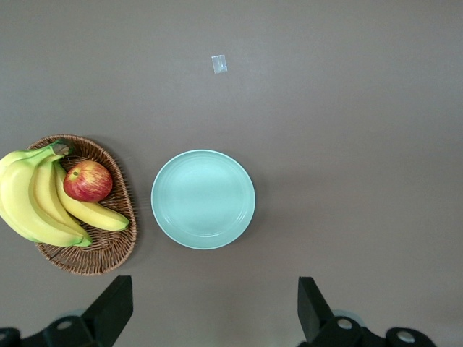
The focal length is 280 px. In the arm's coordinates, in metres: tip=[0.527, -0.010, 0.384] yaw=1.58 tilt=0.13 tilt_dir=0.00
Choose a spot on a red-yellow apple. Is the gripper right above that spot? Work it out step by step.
Red-yellow apple: at (89, 180)
Where the gripper would land: (228, 165)
Gap right in the image ≈ -0.236 m
Gap up in the image ≈ -0.008 m
Image right, in the arm's axes = (cos(yaw), sin(yaw)) = (cos(1.58), sin(1.58)) = (-0.009, 1.000)
Image up, in the arm's axes = (-sin(yaw), cos(yaw)) = (-1.000, -0.009)
Move = gap right × image right + gap up × image up = -0.236 × (-0.009, 1.000) + (-0.008) × (-1.000, -0.009) = (0.010, -0.236) m
Target = tip + move = (0.527, -0.010) + (0.010, -0.236) = (0.537, -0.246) m
Length of the move = √(0.010² + (-0.236)²) = 0.236 m
Lined up (within 0.02 m)? 0.236 ≥ 0.02, so no
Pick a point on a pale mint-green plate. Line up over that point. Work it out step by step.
Pale mint-green plate: at (203, 195)
Where the gripper would land: (228, 165)
Gap right in the image ≈ -0.051 m
Gap up in the image ≈ -0.060 m
Image right, in the arm's axes = (cos(yaw), sin(yaw)) = (cos(1.58), sin(1.58)) = (-0.009, 1.000)
Image up, in the arm's axes = (-sin(yaw), cos(yaw)) = (-1.000, -0.009)
Move = gap right × image right + gap up × image up = -0.051 × (-0.009, 1.000) + (-0.060) × (-1.000, -0.009) = (0.060, -0.050) m
Target = tip + move = (0.527, -0.010) + (0.060, -0.050) = (0.587, -0.060) m
Length of the move = √(0.060² + (-0.050)²) = 0.078 m
Lined up before moving (within 0.02 m)? 0.078 ≥ 0.02, so no
